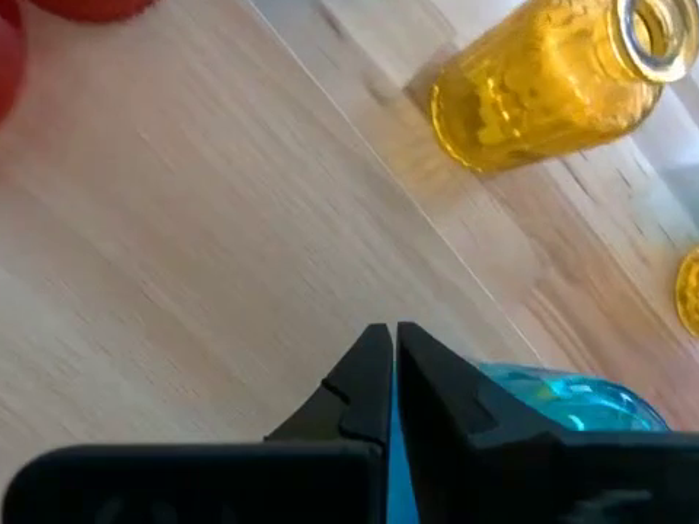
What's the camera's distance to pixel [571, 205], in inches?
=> 10.0
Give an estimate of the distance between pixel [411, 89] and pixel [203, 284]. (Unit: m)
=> 0.137
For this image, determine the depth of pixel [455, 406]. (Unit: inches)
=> 2.6
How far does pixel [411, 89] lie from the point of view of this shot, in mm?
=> 223
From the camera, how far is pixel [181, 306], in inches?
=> 5.9
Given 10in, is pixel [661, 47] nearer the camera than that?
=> yep
